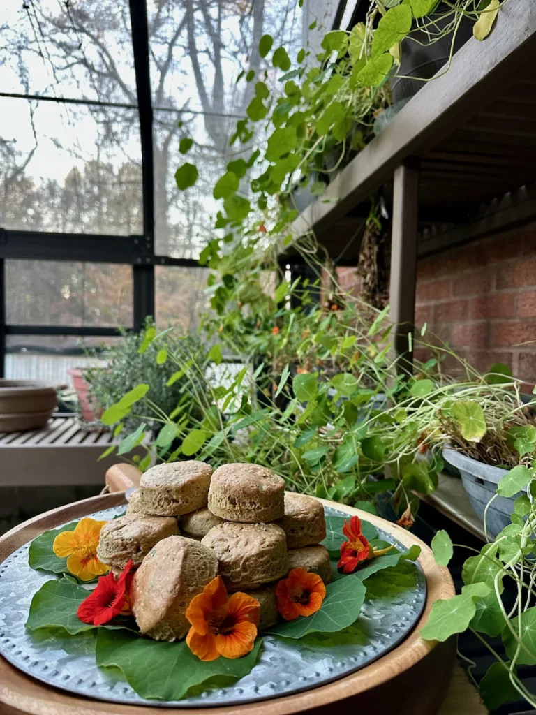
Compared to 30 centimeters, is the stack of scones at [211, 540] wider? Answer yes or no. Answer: no
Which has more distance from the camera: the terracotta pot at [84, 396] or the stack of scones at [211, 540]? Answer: Of the stack of scones at [211, 540] and the terracotta pot at [84, 396], the camera is farther from the terracotta pot.
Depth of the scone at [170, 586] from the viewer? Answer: Along the camera's viewing axis, the scone at [170, 586] is 37.9 centimeters out.
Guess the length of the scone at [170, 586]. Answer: From one end to the other, the scone at [170, 586] is roughly 6.7 centimeters.
